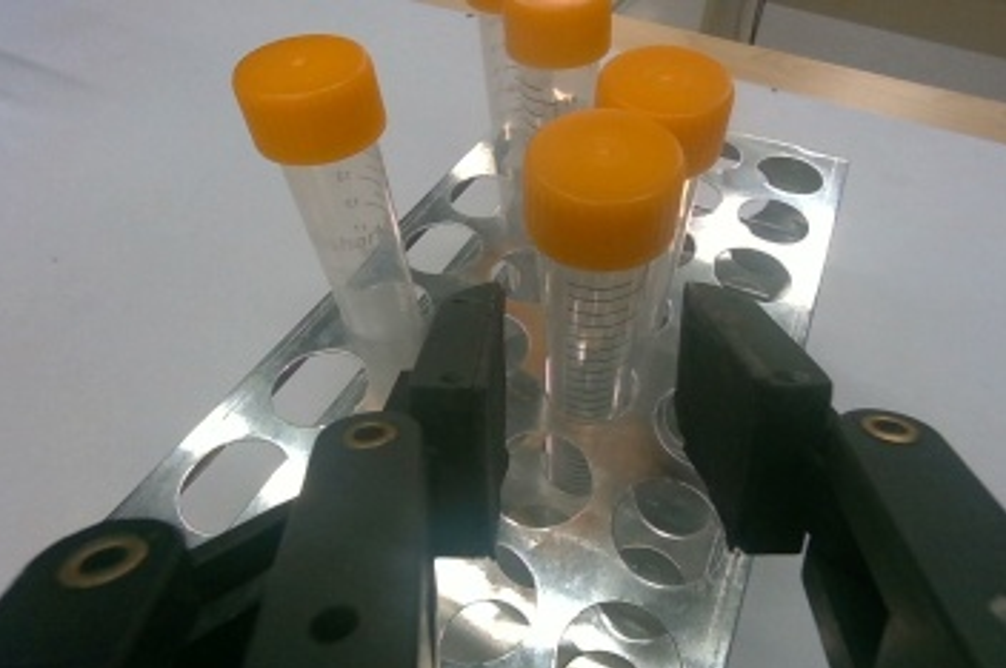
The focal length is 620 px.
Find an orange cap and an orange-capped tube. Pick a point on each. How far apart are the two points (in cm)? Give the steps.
Orange cap: pixel (307, 87), depth ≈ 8.7 cm
Orange-capped tube: pixel (604, 158), depth ≈ 7.7 cm
Difference in the image plane ≈ 4.3 cm
Depth difference = 8.7 - 7.7 = 1.0 cm
Straight-line distance = √(difference in the image plane² + depth difference²) = √(4.3² + 1.0²) = 4.4 cm
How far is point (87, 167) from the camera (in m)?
0.282
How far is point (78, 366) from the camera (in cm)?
20.9
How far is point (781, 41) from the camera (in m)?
1.373
